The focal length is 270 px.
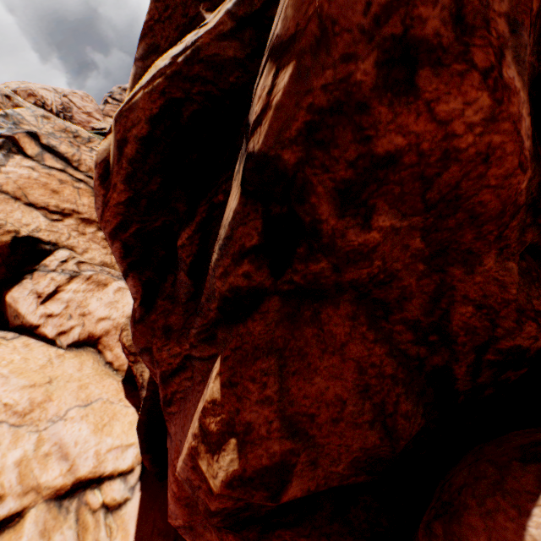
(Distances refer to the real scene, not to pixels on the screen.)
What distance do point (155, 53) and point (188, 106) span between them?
1679 millimetres

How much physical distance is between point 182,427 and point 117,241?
3.97 metres

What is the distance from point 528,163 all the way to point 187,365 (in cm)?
571

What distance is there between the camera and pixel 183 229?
4820 millimetres

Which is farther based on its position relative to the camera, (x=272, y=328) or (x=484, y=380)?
(x=484, y=380)

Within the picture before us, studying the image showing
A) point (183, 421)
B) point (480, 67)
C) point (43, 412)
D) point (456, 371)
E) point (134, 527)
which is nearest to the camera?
point (480, 67)

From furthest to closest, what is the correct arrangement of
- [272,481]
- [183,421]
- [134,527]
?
[134,527] > [183,421] > [272,481]

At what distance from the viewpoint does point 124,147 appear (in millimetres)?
4648

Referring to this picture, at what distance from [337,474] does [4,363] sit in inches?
573

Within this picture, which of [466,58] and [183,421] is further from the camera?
[183,421]

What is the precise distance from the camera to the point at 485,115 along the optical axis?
2223 mm

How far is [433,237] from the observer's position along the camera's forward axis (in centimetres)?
300

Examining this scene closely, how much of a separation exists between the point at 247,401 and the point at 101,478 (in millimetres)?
9184

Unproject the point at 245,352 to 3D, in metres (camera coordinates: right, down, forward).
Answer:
(-0.29, 0.97, 3.19)

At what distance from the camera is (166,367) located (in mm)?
5656

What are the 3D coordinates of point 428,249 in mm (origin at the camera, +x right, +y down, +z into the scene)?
(1814, -238, 3113)

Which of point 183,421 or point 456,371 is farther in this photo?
point 183,421

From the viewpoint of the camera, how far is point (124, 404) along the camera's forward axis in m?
10.8

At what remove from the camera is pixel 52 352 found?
42.1 feet

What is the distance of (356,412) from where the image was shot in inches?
123

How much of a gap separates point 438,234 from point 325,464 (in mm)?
2925

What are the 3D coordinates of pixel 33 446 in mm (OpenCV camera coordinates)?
(-7786, 5788, 8883)

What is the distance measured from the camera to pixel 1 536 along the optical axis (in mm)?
7508
